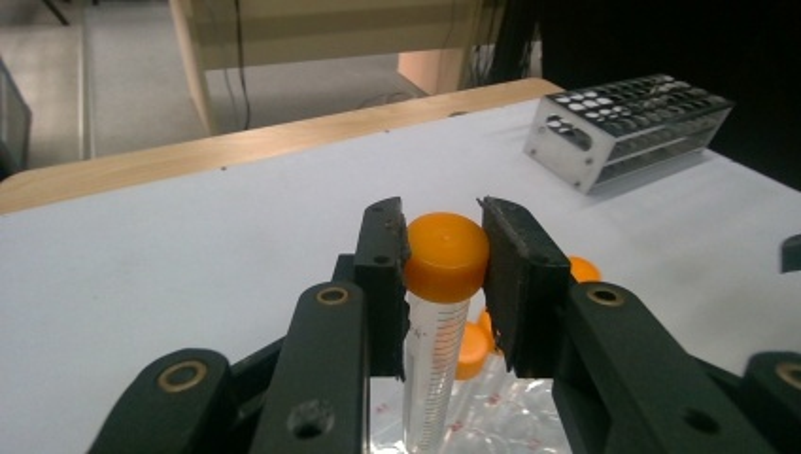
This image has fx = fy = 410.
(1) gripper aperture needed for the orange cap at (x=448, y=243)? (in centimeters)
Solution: From the image, the width of the orange cap at (x=448, y=243) is estimated at 1.8 cm.
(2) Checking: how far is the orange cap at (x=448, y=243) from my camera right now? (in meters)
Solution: The camera sees the orange cap at (x=448, y=243) at a depth of 0.096 m.
